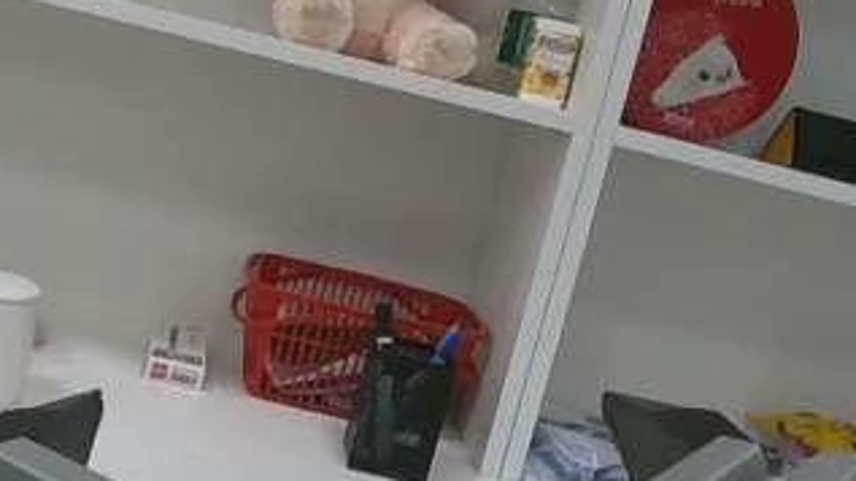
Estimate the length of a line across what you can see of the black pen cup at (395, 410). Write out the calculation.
Real size ≈ 7.5 cm
Opposite edges: (359, 399), (441, 425)
Size in the image = √((441 - 359)² + (425 - 399)²) = 86 px
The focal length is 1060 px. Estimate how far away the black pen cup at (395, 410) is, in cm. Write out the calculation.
Distance = focal length · real size / size in the image = 1060 · 7.5 / 86 = 92.4 cm
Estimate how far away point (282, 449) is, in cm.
92.7
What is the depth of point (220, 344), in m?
1.19
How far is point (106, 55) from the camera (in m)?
1.17
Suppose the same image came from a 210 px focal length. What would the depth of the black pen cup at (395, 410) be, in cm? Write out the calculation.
Distance = focal length · real size / size in the image = 210 · 7.5 / 86 = 18.3 cm
